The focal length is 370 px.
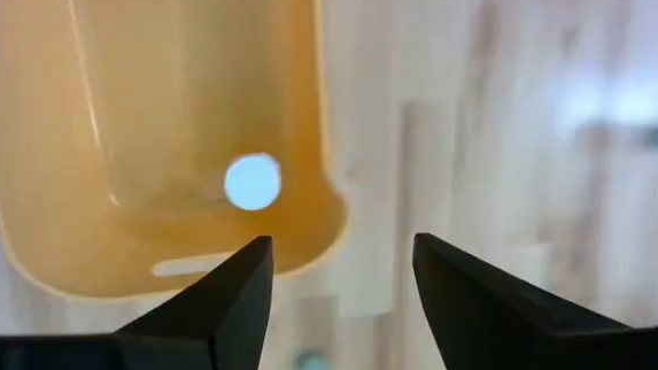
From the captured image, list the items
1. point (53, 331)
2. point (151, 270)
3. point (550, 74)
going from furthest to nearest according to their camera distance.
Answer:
point (550, 74)
point (53, 331)
point (151, 270)

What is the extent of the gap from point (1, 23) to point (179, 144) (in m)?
0.10

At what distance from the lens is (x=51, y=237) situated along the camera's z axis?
0.529 ft

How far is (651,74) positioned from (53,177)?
40.7cm

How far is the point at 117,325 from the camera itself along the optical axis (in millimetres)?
237

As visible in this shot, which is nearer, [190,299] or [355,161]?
[190,299]

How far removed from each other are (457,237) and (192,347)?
260 millimetres

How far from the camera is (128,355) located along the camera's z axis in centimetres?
3.7

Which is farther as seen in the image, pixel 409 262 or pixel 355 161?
pixel 409 262

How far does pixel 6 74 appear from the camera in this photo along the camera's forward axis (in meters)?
0.15

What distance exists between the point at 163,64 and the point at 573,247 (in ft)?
1.10

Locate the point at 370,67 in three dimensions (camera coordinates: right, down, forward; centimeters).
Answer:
(2.6, -7.6, 24.4)

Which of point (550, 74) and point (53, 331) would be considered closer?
point (53, 331)

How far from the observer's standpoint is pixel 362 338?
0.927ft

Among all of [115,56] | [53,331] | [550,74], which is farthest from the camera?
[550,74]

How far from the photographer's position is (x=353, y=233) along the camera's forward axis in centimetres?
26.3

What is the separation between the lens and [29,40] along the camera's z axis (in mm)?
162

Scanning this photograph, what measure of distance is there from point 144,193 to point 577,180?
31.7 centimetres

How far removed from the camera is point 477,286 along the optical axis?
0.08 m

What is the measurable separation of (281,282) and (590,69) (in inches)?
10.82

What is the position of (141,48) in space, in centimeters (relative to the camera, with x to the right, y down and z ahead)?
(-10.6, -7.7, 20.8)

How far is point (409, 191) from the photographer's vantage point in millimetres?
268

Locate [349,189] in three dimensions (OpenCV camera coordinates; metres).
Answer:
(0.014, 0.003, 0.257)
